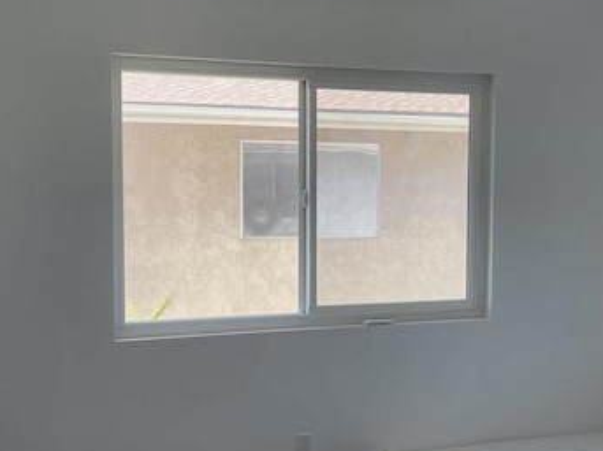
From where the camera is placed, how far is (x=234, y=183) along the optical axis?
11.4 ft

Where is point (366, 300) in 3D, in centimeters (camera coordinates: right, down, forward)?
(31, 36, 372)

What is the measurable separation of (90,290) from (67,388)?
411 millimetres

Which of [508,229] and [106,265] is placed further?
[508,229]

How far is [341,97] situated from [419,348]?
1.23m

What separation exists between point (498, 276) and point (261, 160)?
1292 mm

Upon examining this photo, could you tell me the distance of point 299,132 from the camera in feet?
11.8

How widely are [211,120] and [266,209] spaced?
0.46m

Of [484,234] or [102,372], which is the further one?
[484,234]

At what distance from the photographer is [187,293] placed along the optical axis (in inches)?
135

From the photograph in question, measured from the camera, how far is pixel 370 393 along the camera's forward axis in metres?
3.63

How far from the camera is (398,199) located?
3.77 metres

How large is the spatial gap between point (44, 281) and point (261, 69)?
1293 millimetres

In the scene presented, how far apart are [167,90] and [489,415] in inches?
85.3

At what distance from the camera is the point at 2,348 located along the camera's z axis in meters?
3.10

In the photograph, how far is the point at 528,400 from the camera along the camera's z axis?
3.90 m

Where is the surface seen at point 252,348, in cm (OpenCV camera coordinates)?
(-22, 54, 344)

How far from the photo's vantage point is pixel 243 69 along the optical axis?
346cm

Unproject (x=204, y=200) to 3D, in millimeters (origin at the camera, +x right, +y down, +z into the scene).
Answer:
(-421, -106, 3436)

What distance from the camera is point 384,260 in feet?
12.3
